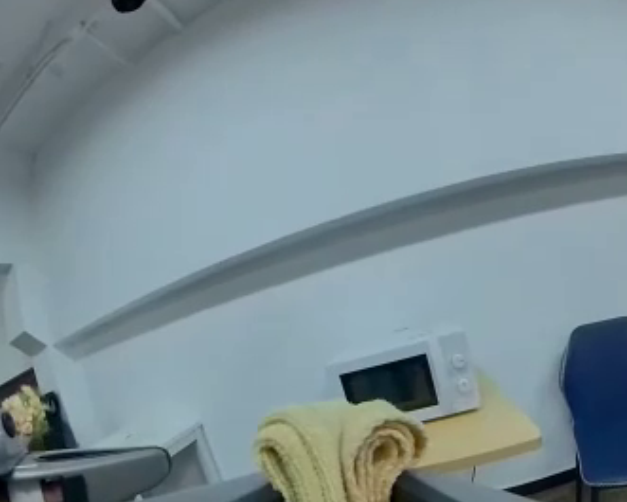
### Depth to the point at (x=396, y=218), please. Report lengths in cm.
125.7 cm

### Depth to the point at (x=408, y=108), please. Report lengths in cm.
117.4 cm

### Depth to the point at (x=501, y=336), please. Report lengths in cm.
102.7 cm

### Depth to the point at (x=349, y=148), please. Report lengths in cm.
121.1 cm

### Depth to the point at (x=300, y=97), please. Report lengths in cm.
132.5 cm

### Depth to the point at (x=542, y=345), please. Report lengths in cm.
96.2 cm

